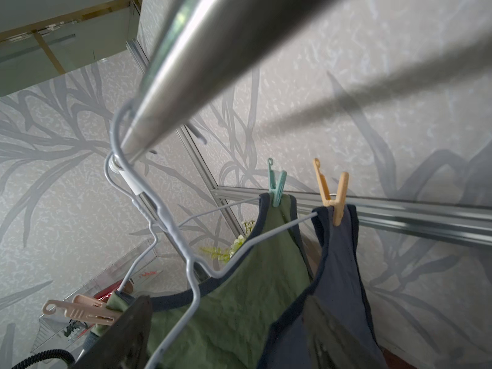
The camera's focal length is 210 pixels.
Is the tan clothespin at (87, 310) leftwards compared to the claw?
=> yes
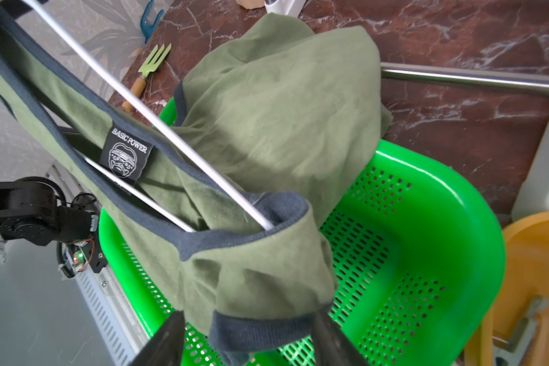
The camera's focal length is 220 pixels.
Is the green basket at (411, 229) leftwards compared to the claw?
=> no
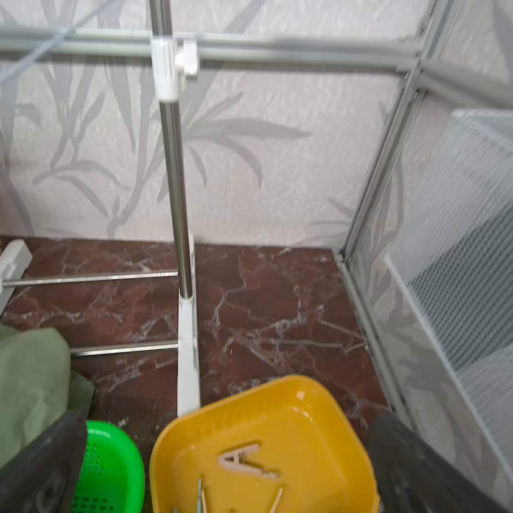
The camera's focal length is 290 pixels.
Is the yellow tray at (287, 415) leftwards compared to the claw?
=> no
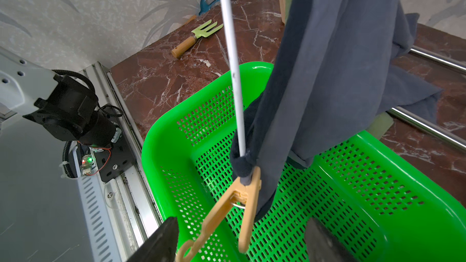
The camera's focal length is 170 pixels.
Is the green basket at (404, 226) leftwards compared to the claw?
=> no
